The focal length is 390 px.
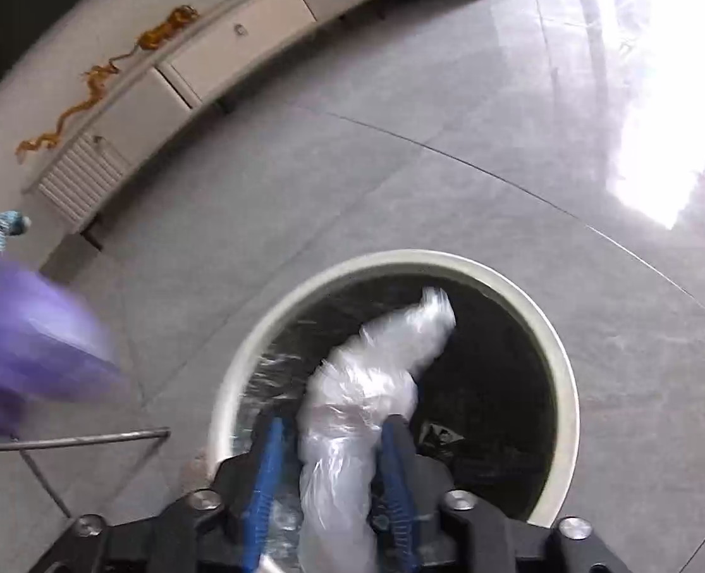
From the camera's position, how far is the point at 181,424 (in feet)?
2.103

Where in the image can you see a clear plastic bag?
(355, 403)

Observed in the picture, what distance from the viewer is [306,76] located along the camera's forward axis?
1331 mm

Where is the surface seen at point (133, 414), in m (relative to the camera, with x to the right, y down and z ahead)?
(-0.472, 0.267, 0.712)

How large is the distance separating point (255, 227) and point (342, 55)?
906 millimetres

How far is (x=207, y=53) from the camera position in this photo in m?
1.177

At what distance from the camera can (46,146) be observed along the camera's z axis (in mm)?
1106

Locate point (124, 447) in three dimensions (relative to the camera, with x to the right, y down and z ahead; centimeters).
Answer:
(-48.2, 33.1, 67.1)

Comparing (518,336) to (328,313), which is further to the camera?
(328,313)

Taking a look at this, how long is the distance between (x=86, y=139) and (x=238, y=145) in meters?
0.566

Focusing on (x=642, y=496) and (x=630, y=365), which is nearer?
(x=642, y=496)

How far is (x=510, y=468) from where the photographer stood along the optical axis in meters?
0.268

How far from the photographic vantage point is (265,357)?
0.301 metres

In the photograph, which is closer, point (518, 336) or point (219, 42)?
point (518, 336)

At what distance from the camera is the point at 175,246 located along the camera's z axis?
3.285 feet

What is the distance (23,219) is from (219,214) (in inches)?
23.96

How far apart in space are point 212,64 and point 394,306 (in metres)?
1.348

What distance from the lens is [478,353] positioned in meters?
0.298
